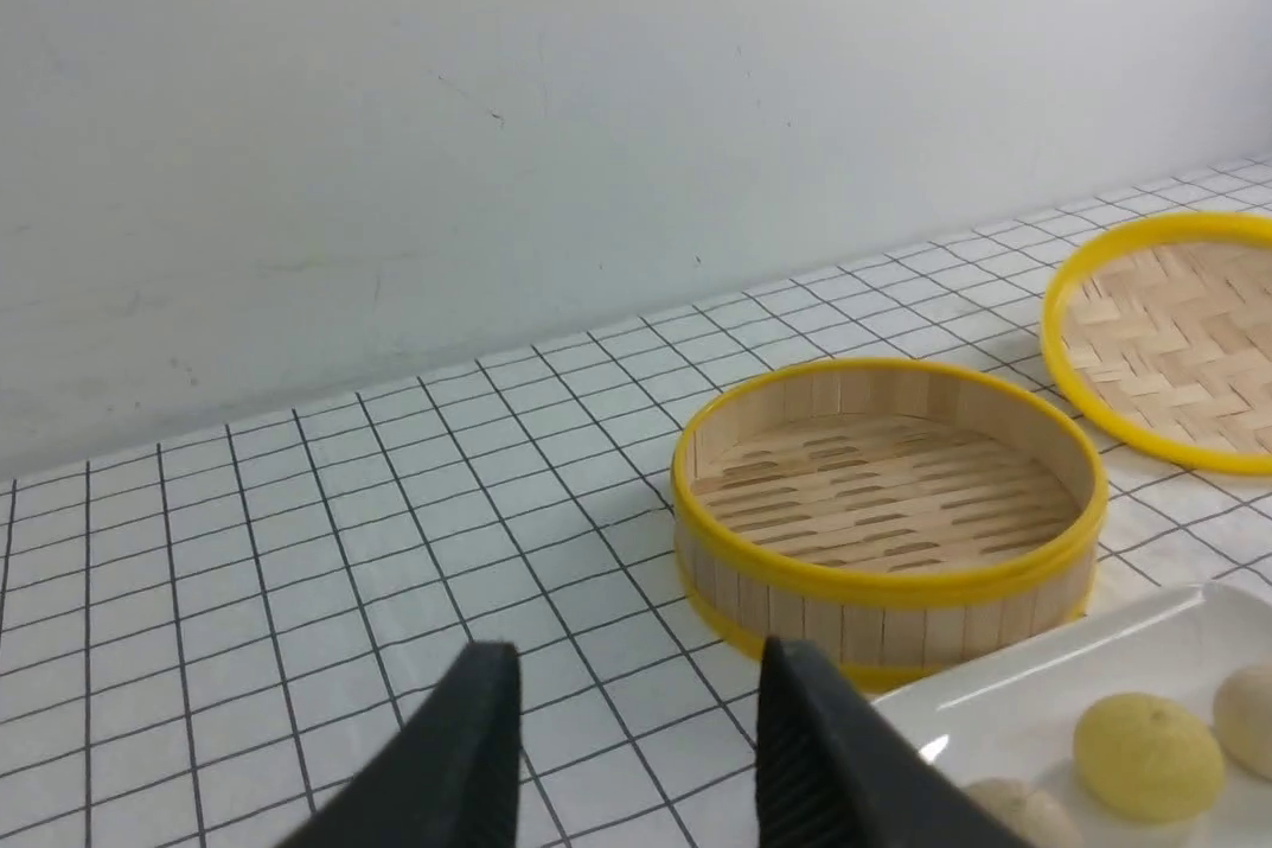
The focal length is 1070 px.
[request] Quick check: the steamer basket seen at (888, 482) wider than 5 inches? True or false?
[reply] True
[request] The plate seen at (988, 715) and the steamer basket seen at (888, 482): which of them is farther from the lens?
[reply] The steamer basket
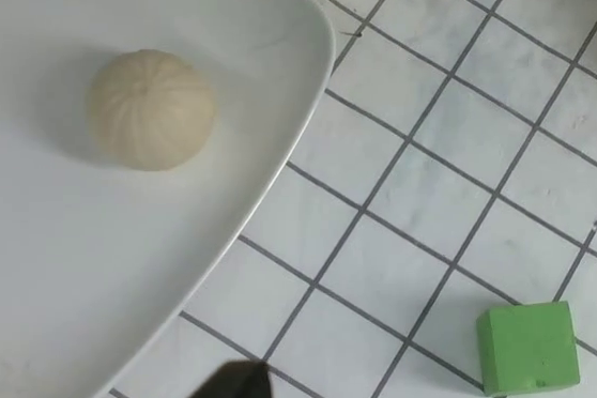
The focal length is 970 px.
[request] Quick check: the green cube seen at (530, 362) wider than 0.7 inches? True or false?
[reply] True
